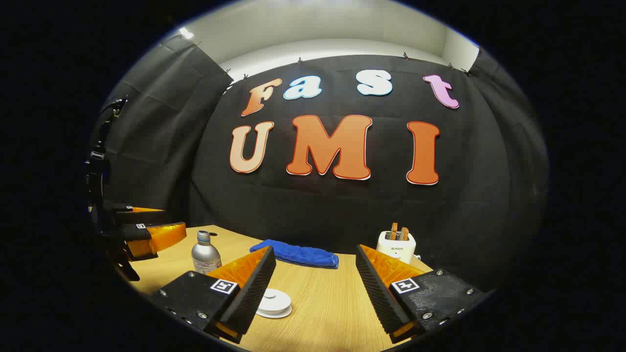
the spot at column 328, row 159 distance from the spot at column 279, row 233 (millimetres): 452
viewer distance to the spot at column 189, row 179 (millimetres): 820
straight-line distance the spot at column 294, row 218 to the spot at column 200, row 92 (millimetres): 1219
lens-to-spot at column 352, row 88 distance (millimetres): 643
